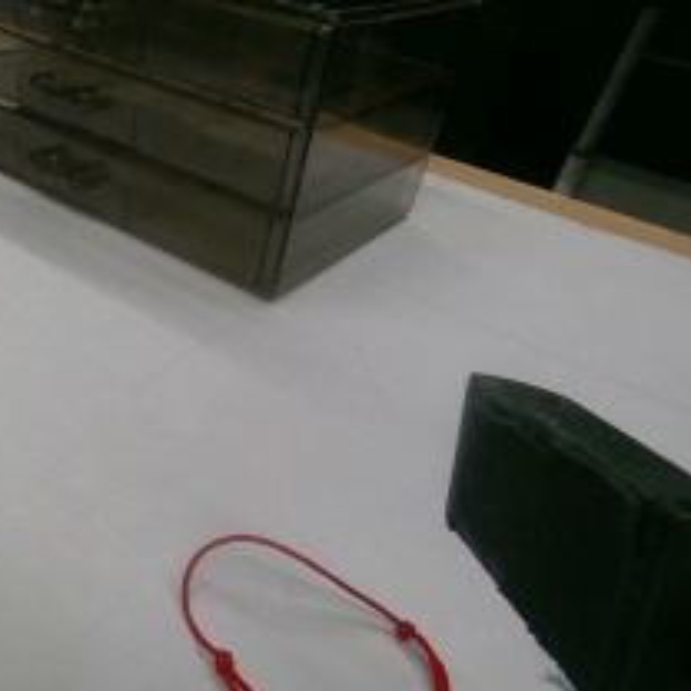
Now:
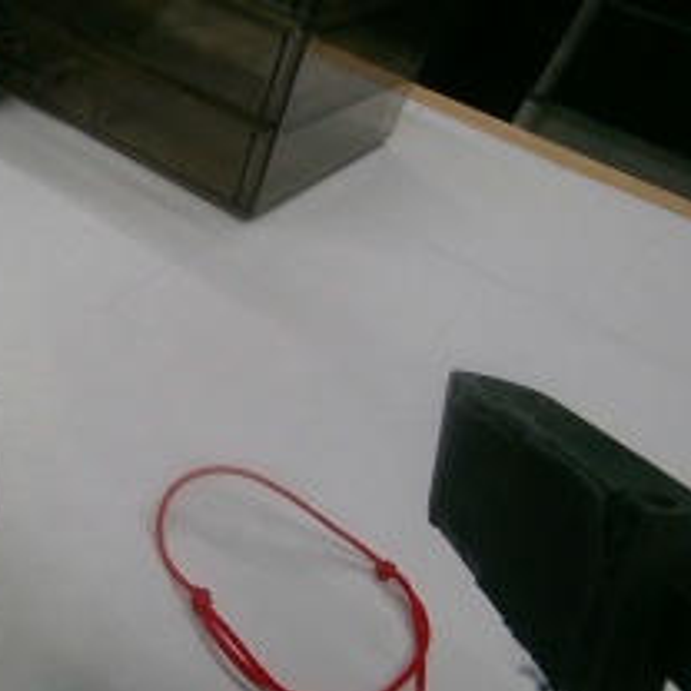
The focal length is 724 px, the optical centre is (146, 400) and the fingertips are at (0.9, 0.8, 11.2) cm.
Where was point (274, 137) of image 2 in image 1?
[289, 224]
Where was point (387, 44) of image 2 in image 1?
[414, 118]
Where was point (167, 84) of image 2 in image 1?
[189, 183]
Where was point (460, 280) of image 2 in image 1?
[482, 345]
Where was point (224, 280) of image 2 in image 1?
[248, 359]
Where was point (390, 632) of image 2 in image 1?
out of view
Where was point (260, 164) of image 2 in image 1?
[278, 249]
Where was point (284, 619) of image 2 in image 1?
[305, 679]
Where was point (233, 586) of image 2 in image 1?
[256, 649]
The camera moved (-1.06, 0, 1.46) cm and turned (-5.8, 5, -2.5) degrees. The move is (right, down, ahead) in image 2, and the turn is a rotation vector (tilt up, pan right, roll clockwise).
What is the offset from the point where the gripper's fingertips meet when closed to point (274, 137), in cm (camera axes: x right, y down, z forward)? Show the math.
Match in image 1: (289, 224)
Lens distortion: small
Corrected for the turn = (289, 224) rotated by (5.8, -5, 2.5) degrees = (237, 152)
Parallax in x = 237 − 274 = -37 px
Pixels from centre = 237 − 146 = 91 px
Depth = (focal length × move right − pixels from centre × move ahead) ÷ parallax = (724 × (-1.06) − 91 × 1.46) ÷ (-37) = (-767.44 − 132.86) ÷ (-37) = -900.3 ÷ (-37) = 24.3 cm
Right of the camera = (x − centre x) × depth ÷ focal length = (274 − 146) × 24.3 ÷ 724 = 4.3 cm
Down from the camera = (y − centre y) × depth ÷ focal length = (137 − 400) × 24.3 ÷ 724 = -8.8 cm
Offset = (right, down, depth) − fingertips = (4.3, -8.8, 24.3) − (0.9, 0.8, 11.2) = (3.4, -9.6, 13.1) cm
Would the fingertips close on that exact spot? no
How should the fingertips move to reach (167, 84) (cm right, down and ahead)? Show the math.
Match in image 1: (189, 183)
Lens distortion: small
Corrected for the turn = (189, 183) rotated by (5.8, -5, 2.5) degrees = (138, 102)
Parallax in x = 138 − 167 = -29 px
Pixels from centre = 138 − 146 = -8 px
Depth = (focal length × move right − pixels from centre × move ahead) ÷ parallax = (724 × (-1.06) − (-8) × 1.46) ÷ (-29) = (-767.44 − (-11.68)) ÷ (-29) = -755.76 ÷ (-29) = 26.1 cm
Right of the camera = (x − centre x) × depth ÷ focal length = (167 − 146) × 26.1 ÷ 724 = 0.8 cm
Down from the camera = (y − centre y) × depth ÷ focal length = (84 − 400) × 26.1 ÷ 724 = -11.4 cm
Offset = (right, down, depth) − fingertips = (0.8, -11.4, 26.1) − (0.9, 0.8, 11.2) = (-0.1, -12.2, 14.9) cm
Would the fingertips close on that exact spot? no
